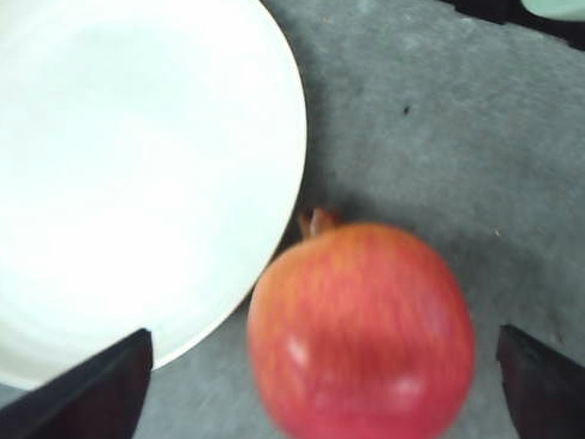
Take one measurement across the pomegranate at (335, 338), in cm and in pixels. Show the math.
Real span ≈ 7.4 cm
Edges: (248, 318), (473, 371)
Span in pixels = √((473 - 248)² + (371 - 318)²) = 231 px
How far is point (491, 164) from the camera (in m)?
0.231
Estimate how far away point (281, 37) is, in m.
0.239
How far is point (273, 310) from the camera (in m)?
0.170
